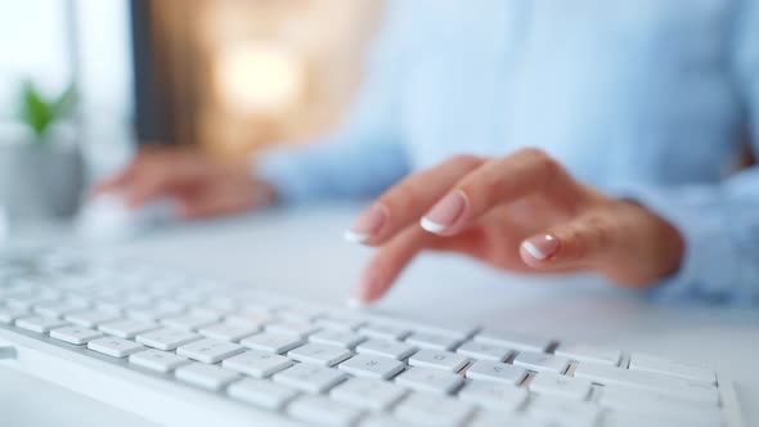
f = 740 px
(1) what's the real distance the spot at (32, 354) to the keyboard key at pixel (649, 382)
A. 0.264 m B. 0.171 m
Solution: B
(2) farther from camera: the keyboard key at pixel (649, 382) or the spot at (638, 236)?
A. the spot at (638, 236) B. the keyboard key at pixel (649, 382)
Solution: A
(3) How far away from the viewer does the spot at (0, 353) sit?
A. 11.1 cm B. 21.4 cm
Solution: B
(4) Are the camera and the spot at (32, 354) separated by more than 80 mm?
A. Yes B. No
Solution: A
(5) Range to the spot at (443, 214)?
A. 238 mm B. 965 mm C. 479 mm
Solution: A
